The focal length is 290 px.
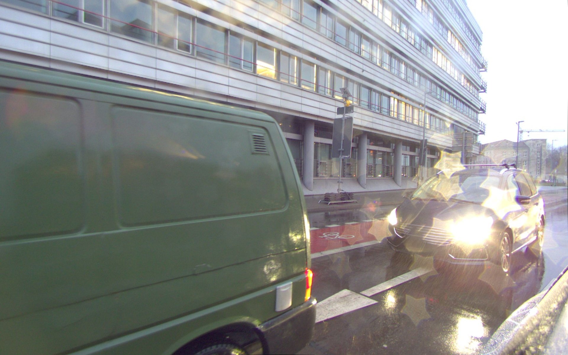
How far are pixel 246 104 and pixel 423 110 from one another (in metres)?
33.8

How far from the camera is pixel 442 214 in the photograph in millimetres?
4752

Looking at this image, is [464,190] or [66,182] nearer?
[66,182]

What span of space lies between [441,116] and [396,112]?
35.6 ft

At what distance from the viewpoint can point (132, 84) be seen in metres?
1.35

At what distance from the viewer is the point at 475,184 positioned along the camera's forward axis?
310 inches

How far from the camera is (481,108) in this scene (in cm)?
4637

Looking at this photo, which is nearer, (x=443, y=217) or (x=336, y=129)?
(x=443, y=217)

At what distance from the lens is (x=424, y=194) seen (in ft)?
20.7

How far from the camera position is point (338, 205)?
547 inches

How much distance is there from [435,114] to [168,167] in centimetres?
3321

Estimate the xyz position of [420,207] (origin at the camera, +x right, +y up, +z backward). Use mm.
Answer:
(2475, -560, -5182)

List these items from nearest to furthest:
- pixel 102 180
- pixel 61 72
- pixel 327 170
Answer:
pixel 102 180 < pixel 61 72 < pixel 327 170

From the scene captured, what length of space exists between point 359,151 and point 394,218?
1635cm

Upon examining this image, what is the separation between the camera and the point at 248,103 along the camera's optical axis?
181cm

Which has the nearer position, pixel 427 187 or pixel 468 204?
pixel 468 204

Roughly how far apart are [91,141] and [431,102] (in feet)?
104

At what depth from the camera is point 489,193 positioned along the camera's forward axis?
561cm

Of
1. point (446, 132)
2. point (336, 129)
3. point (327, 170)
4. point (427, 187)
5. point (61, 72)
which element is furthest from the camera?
point (446, 132)

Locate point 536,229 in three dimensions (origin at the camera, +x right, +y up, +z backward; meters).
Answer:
(5.27, -1.09, -6.03)

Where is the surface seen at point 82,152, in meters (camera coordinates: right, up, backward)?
(-0.72, 0.08, -1.07)

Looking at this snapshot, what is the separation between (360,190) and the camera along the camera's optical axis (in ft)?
66.4

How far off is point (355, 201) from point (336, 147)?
293 centimetres
